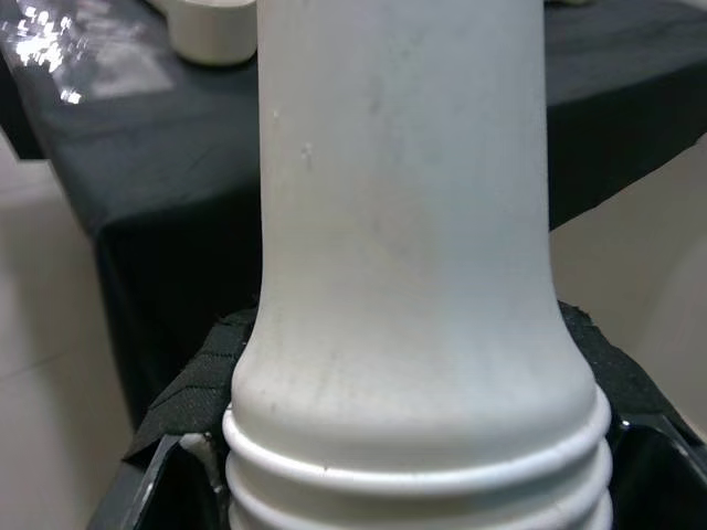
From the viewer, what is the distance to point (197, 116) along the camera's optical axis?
0.786 feet

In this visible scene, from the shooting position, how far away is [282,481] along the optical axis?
2.17 inches

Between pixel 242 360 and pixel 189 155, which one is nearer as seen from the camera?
pixel 242 360

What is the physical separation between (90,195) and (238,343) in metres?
0.148

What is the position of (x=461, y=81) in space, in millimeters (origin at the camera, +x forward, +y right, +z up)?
(55, 13, 23)

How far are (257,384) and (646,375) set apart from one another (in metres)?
0.058

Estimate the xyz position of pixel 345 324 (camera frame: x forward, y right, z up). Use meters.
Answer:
(0.056, -0.002, -0.007)

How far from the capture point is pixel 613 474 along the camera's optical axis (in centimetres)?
6.4

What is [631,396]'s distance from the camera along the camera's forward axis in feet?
0.210

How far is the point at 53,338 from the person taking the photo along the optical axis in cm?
86.5

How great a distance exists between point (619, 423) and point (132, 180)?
19.8 centimetres

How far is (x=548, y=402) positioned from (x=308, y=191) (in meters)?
0.040

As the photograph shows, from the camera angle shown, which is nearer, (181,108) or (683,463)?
(683,463)

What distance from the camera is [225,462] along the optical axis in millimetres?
62

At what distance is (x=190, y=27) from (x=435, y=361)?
28.1cm

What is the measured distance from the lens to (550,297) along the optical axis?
0.062 m

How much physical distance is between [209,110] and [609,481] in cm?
24.4

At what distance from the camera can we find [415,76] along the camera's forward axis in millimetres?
54

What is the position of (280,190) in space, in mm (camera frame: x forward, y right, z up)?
(60, -10, 10)

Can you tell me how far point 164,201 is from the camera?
0.192 m
